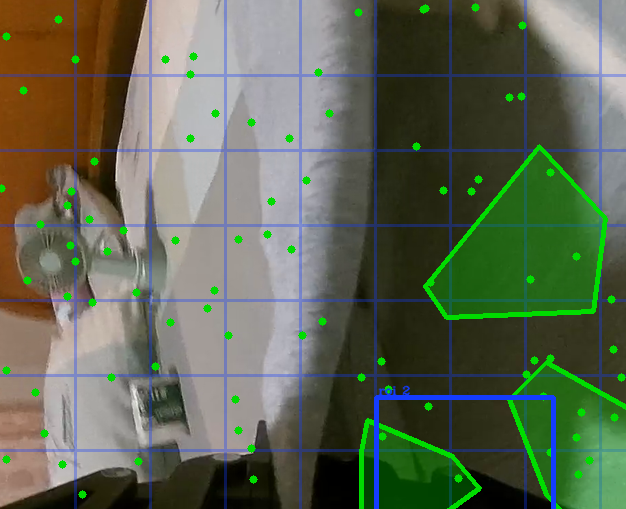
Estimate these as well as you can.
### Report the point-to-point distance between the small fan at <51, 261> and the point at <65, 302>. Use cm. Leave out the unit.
45.4

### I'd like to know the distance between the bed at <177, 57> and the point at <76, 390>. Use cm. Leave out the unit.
50.5

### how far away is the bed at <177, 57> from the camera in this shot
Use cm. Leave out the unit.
53.8

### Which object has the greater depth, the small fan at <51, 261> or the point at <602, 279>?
small fan at <51, 261>

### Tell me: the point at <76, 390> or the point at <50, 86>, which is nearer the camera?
point at <76, 390>

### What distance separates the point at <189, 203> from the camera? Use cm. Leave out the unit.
51.3

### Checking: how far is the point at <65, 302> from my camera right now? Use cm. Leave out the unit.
100.7

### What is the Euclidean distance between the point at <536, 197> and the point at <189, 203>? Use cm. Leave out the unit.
41.9

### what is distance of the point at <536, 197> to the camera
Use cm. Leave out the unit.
14.3

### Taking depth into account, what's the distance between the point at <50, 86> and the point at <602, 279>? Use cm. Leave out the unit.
97.5

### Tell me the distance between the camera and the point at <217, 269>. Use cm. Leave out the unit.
44.0

